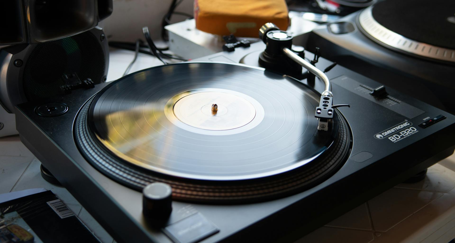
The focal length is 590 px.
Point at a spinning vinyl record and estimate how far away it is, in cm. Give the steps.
Position in the image: (211, 133)
Opposite edges: (77, 124), (347, 142)
Size in the image = sqrt((347 - 77)^2 + (142 - 124)^2) = 271 px
True size ≈ 31.4 cm
Distance = focal length * true size / size in the image = 590 * 31.4 / 271 = 68.4 cm
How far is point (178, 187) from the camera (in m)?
0.609
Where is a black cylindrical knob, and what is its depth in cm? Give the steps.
Position in the image: (157, 201)
Opposite edges: (155, 219), (158, 182)
Size in the image = sqrt((158 - 155)^2 + (219 - 182)^2) = 37 px
True size ≈ 3.6 cm
Distance = focal length * true size / size in the image = 590 * 3.6 / 37 = 57.4 cm
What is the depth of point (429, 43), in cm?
91.7
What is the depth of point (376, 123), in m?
0.741
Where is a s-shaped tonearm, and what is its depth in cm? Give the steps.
Position in the image: (288, 62)
Opposite edges: (261, 27), (332, 118)
Size in the image = sqrt((332 - 261)^2 + (118 - 27)^2) = 115 px
True size ≈ 16.5 cm
Distance = focal length * true size / size in the image = 590 * 16.5 / 115 = 84.7 cm
